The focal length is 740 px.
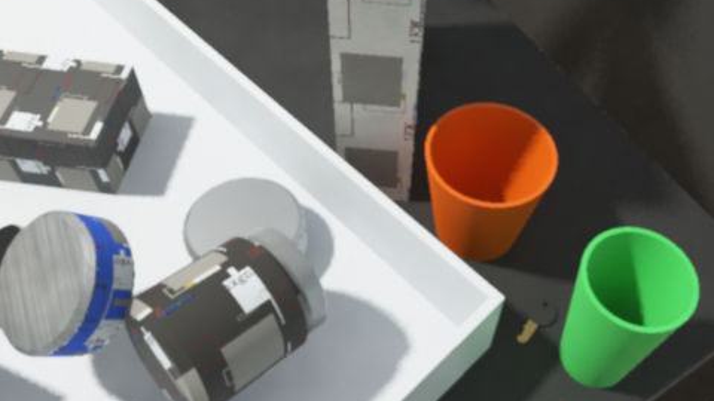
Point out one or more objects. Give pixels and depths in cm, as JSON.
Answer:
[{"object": "can", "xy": [64, 284], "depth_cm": 44.0}]

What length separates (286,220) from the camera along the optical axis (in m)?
0.54

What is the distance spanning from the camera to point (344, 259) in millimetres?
560

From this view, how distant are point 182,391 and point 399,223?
168 millimetres

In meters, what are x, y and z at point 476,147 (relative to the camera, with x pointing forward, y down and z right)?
(0.553, -0.040, 0.091)

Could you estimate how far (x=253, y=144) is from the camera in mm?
623

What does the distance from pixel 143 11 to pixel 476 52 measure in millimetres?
295

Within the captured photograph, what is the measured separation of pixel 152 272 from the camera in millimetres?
557

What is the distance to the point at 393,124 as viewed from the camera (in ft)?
1.69

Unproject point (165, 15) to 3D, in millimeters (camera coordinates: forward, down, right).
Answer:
(607, -149, -152)

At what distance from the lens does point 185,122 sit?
0.64 m

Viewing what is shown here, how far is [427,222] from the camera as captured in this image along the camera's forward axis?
580 millimetres

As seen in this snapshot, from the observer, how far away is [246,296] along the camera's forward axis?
1.404ft
